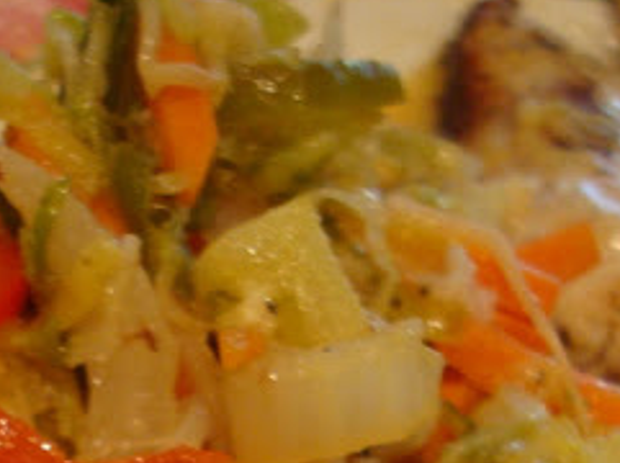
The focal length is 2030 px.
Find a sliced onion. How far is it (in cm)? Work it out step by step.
Position in the image: (333, 399)
Endpoints: (230, 423), (441, 371)
Apparent size = √((441 - 230)² + (423 - 371)²) = 217 px
Physical size ≈ 2.8 cm
Distance from the camera = focal length × physical size / apparent size = 2030 × 2.8 / 217 = 26.2 cm
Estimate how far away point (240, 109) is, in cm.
28.9
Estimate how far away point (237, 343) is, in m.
0.263
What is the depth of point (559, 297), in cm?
31.4
